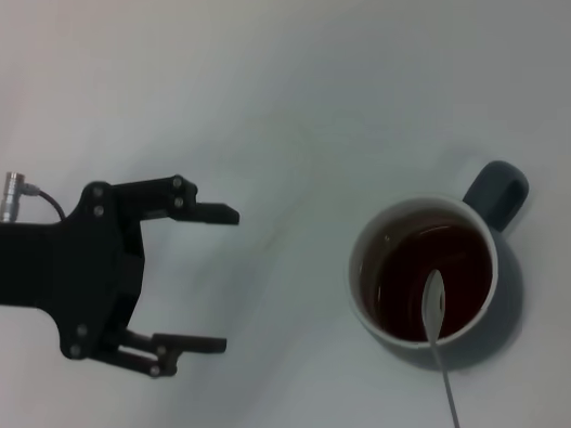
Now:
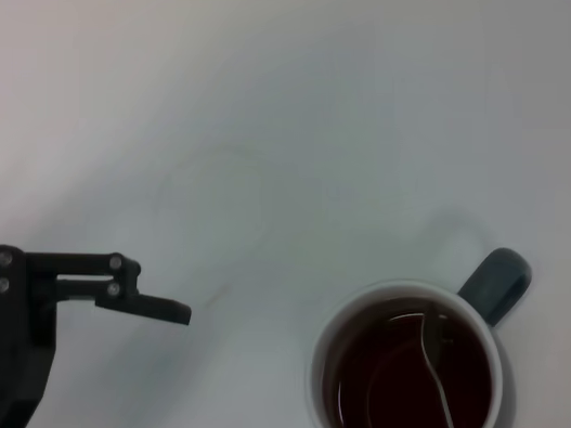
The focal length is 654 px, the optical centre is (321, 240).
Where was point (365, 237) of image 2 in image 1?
[384, 166]
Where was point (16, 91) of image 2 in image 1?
[86, 82]
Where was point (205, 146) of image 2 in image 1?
[244, 108]
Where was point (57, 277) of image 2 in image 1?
[137, 200]
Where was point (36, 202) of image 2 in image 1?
[112, 171]
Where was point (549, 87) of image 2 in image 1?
[533, 17]
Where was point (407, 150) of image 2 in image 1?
[414, 88]
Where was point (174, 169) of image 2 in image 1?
[221, 130]
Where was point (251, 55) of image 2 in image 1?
[276, 25]
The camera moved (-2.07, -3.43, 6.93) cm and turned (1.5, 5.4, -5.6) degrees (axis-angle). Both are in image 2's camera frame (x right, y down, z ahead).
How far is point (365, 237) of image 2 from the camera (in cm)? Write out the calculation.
Match in image 1: (384, 166)
Lens distortion: small
Corrected for the turn = (384, 166) rotated by (-1.5, -5.4, 5.6) degrees = (328, 187)
Shift in y = 187 - 237 = -50 px
Pixels from centre = 187 - 240 = -53 px
Depth = (focal length * move down - pixels from centre * move ahead) / shift = (654 * (-3.43) - (-53) * 6.93) / (-50) = (-2243.22 - (-367.29)) / (-50) = -1875.93 / (-50) = 37.5 cm
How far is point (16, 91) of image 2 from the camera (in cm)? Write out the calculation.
Match in image 1: (86, 82)
Lens distortion: small
Corrected for the turn = (86, 82) rotated by (-1.5, -5.4, 5.6) degrees = (32, 68)
Shift in y = 68 - 91 = -23 px
Pixels from centre = 68 - 240 = -172 px
Depth = (focal length * move down - pixels from centre * move ahead) / shift = (654 * (-3.43) - (-172) * 6.93) / (-23) = (-2243.22 - (-1191.96)) / (-23) = -1051.26 / (-23) = 45.7 cm
